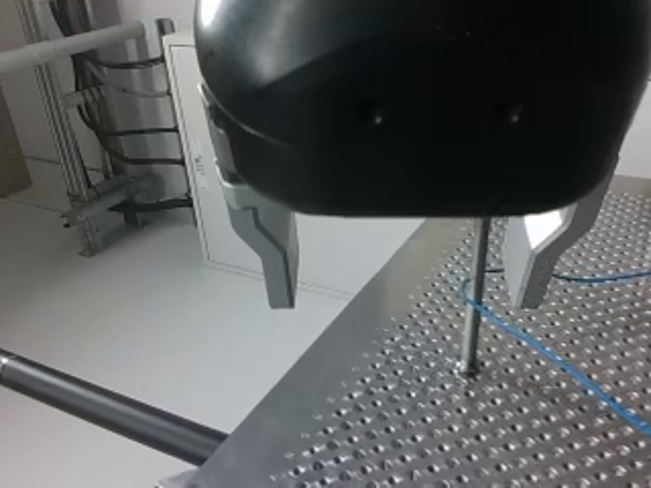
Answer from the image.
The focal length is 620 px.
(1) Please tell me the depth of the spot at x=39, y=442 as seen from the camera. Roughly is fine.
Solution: Relative to the camera, the spot at x=39, y=442 sits at a depth of 1.4 meters.
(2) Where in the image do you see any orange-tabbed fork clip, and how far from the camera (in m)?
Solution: I can't tell, because I don't see any orange-tabbed fork clip.
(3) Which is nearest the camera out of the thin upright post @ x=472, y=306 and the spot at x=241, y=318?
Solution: Between the thin upright post @ x=472, y=306 and the spot at x=241, y=318, the one closer to the camera is the thin upright post @ x=472, y=306.
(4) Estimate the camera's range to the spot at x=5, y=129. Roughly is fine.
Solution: The z-distance from the camera to the spot at x=5, y=129 is 2.6 meters.
